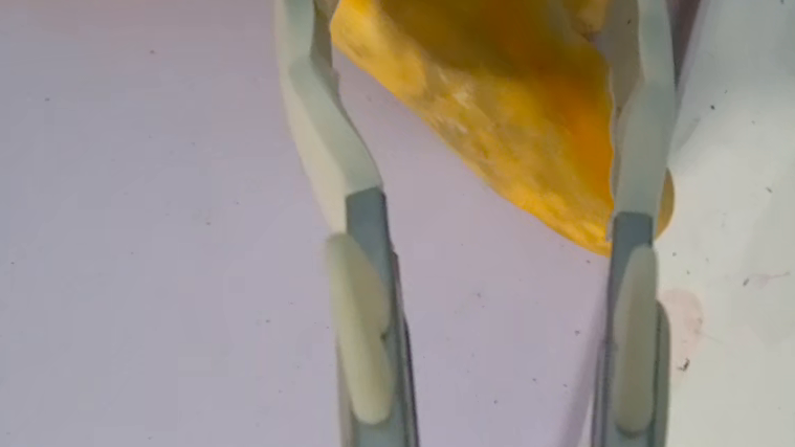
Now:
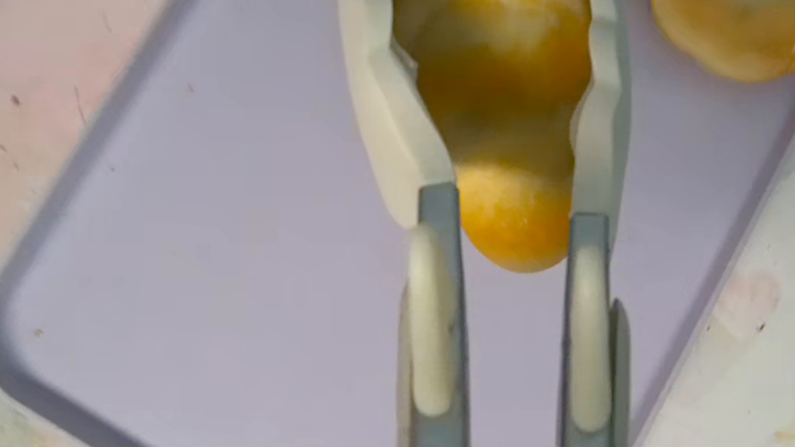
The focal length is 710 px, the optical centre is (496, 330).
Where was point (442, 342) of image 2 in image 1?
moved
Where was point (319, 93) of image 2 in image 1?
[3, 217]
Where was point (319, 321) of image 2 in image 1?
out of view
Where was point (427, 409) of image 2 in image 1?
moved
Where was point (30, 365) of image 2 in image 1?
out of view
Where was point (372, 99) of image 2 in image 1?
moved
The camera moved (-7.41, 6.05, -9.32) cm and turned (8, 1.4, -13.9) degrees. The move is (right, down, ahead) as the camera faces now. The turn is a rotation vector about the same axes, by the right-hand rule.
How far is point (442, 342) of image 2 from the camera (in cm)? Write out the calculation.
Match in image 1: it moved, so can't triangulate
Depth by eye ≈ 8.5 cm
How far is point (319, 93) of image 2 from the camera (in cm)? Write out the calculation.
Match in image 1: (3, 217)
Lens distortion: small, but non-square pixels can throw off triangulation
Depth by eye ≈ 32.0 cm
